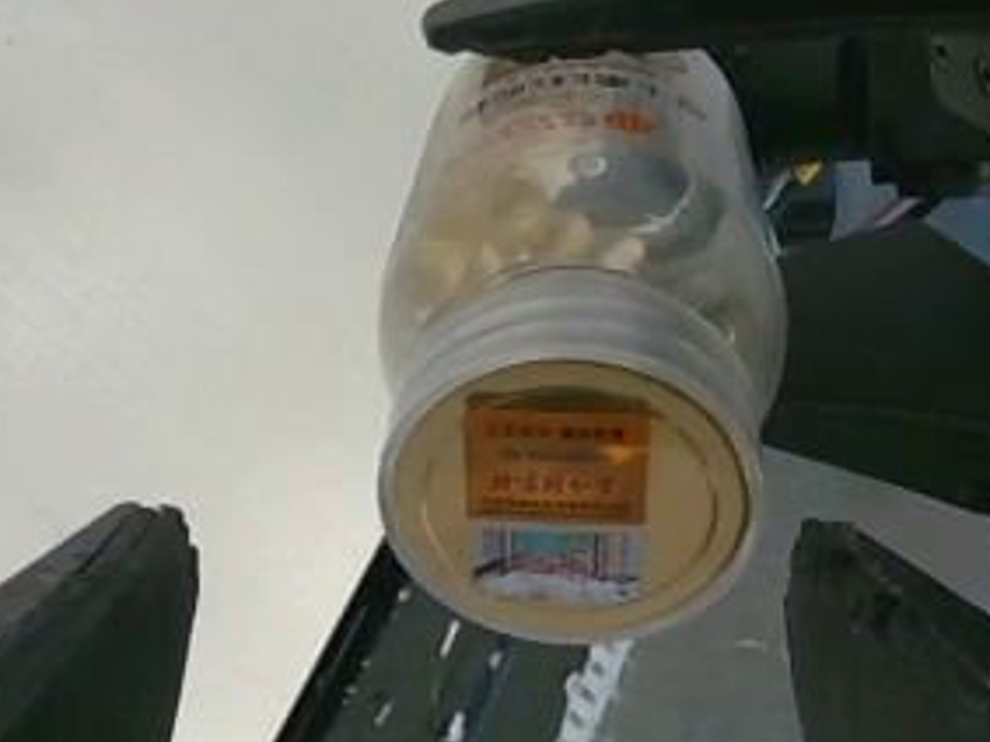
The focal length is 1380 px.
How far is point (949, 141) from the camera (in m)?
0.228
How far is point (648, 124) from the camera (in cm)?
17.4
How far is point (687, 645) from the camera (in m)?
0.600
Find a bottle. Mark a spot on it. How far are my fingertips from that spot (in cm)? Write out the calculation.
Where the fingertips would meet: pixel (483, 529), depth ~ 14.9 cm
Bottle: pixel (585, 285), depth ~ 14.3 cm
Ahead = object depth - fingertip depth = 14.3 - 14.9 = -0.6 cm
Right of the fingertips ~ 1.1 cm
Down from the fingertips ~ -2.6 cm
Straight-line distance = sqrt(ahead**2 + right**2 + down**2) = sqrt((-0.6)**2 + 1.1**2 + (-2.6)**2) = 2.9 cm
